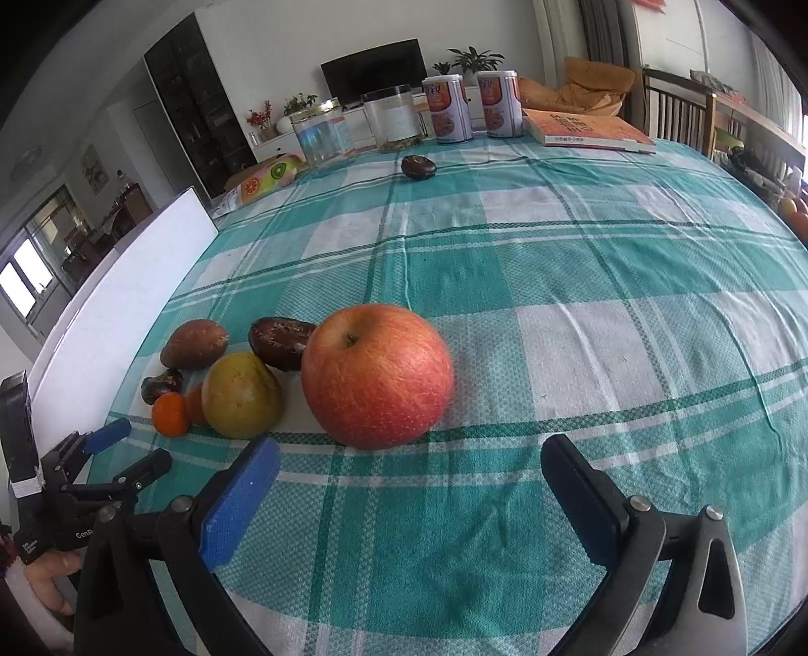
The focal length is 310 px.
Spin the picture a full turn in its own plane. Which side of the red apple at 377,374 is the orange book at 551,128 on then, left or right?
Right.
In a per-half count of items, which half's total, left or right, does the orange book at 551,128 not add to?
Left.
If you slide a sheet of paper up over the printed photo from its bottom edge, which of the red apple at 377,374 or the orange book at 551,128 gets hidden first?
The red apple.
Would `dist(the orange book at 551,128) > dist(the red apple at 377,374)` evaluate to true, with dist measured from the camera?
Yes.
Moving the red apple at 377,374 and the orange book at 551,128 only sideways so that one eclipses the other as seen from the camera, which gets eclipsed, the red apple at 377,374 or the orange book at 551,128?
The orange book.
